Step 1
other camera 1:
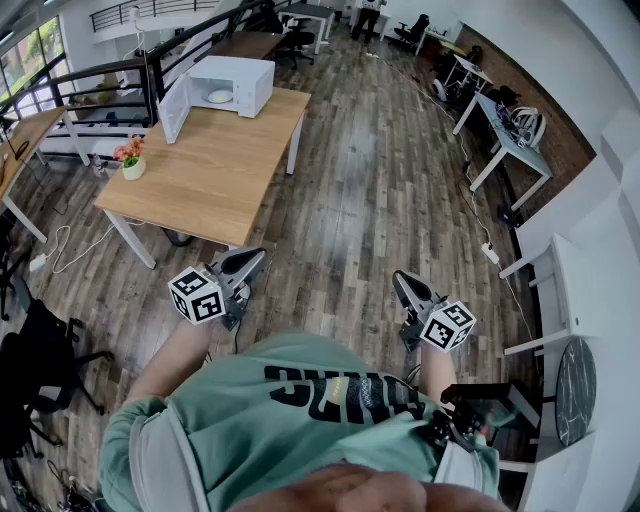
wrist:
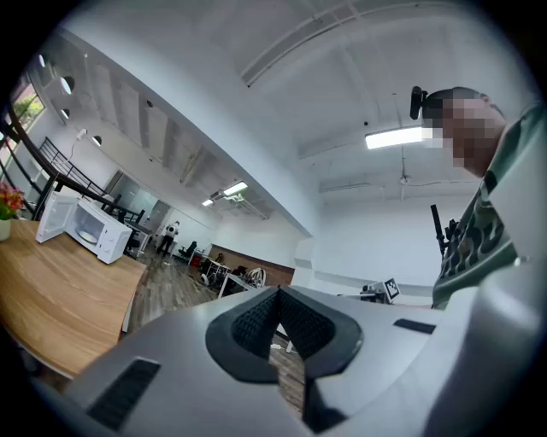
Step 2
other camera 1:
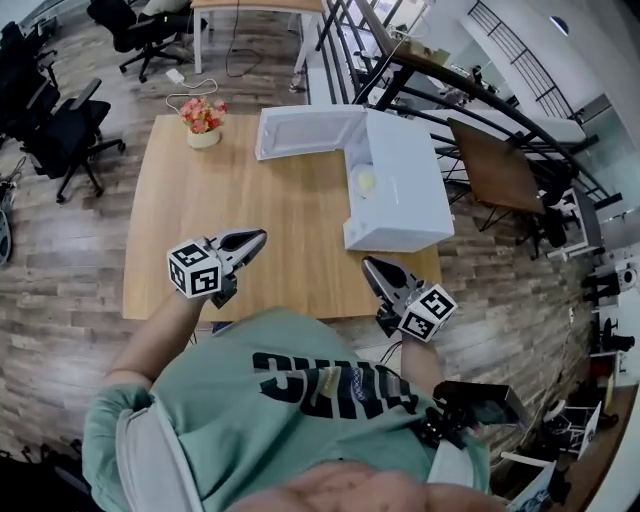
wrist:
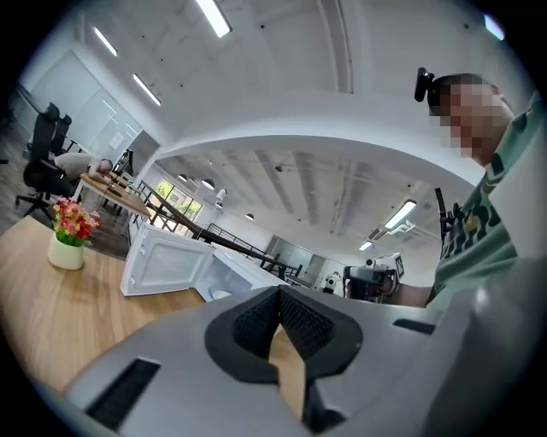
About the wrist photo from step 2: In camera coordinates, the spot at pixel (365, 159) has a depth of 0.92 meters.
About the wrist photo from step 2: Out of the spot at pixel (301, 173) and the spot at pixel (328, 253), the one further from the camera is the spot at pixel (328, 253).
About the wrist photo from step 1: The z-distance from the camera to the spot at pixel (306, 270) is 2.55 meters.
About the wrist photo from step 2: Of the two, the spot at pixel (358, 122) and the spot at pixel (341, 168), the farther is the spot at pixel (341, 168).
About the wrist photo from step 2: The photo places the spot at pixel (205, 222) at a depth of 6.86 meters.
